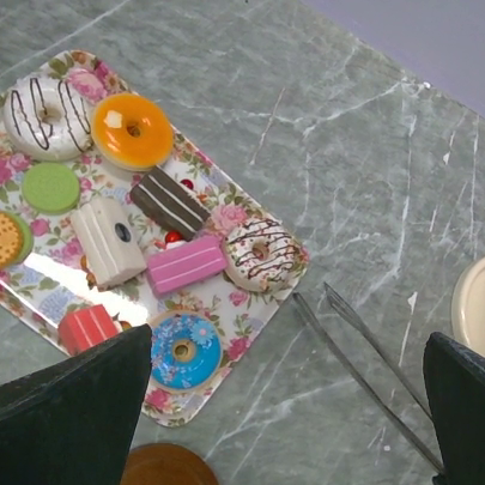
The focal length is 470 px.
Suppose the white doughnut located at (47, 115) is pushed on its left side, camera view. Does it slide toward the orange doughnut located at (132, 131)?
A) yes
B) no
A) yes
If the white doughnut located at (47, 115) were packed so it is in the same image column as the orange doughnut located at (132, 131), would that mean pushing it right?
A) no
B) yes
B) yes
